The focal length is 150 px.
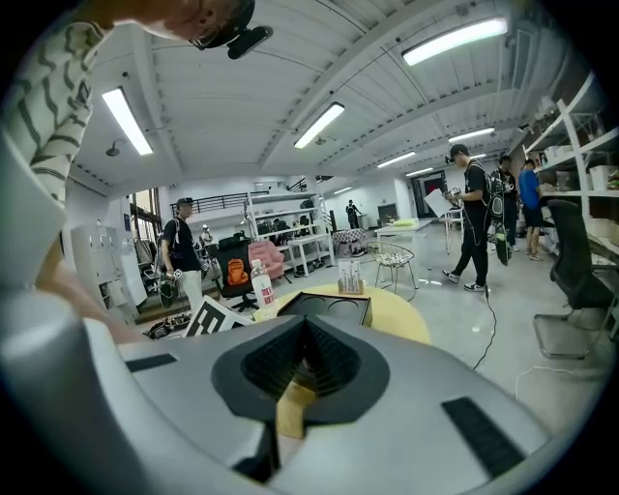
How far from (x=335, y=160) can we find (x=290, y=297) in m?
4.202

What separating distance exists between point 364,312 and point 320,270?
280.0 centimetres

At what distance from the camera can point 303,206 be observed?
12.442 feet

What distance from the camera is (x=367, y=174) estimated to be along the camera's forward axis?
4678 millimetres

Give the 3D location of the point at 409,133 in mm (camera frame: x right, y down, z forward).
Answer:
(2515, -2773, 2695)

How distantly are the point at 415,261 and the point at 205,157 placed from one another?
4.075m

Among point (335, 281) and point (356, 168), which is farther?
point (356, 168)

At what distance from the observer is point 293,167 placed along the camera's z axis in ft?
12.868

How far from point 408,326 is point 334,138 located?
3219 millimetres

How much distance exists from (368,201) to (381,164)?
4.389 feet

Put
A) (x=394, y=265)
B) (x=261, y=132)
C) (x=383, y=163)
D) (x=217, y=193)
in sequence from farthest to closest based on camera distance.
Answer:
1. (x=217, y=193)
2. (x=383, y=163)
3. (x=261, y=132)
4. (x=394, y=265)

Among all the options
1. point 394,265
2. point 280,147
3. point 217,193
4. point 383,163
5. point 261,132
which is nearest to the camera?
point 394,265

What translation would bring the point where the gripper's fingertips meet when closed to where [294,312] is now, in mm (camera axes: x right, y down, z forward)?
(-34, 146, 300)

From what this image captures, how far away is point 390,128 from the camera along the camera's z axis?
7.685 feet

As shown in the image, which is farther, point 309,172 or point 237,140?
point 309,172

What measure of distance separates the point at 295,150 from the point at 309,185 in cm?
120.2

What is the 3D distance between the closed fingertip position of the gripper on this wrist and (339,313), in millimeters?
301

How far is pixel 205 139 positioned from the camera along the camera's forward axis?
6.253 feet

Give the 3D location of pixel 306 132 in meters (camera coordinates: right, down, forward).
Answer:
(-0.038, -1.806, 2.023)

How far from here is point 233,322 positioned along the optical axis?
0.131 metres

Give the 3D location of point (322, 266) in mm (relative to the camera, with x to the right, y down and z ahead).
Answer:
(322, 488, 3325)

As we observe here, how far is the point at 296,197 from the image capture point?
12.126ft

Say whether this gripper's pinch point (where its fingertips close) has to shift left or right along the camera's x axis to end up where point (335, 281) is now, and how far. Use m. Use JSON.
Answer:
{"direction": "right", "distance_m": 0.453}

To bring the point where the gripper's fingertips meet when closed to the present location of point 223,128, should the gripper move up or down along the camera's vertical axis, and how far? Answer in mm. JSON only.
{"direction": "up", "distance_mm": 1949}

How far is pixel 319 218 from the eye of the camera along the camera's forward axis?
13.197ft

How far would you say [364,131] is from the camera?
2642 millimetres

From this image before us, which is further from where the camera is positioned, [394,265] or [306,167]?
[306,167]
